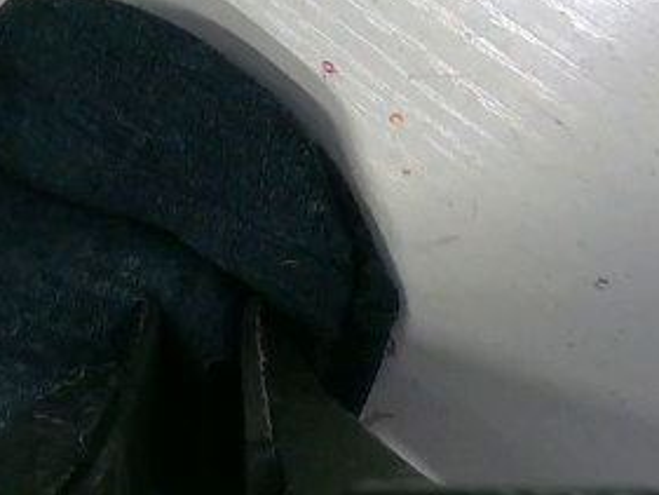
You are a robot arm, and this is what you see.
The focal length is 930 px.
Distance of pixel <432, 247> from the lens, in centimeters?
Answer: 12.6
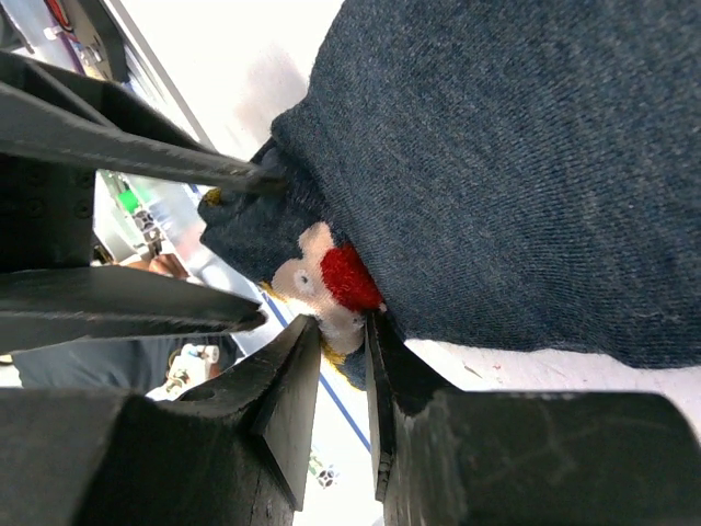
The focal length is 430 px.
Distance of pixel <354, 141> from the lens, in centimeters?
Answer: 9.8
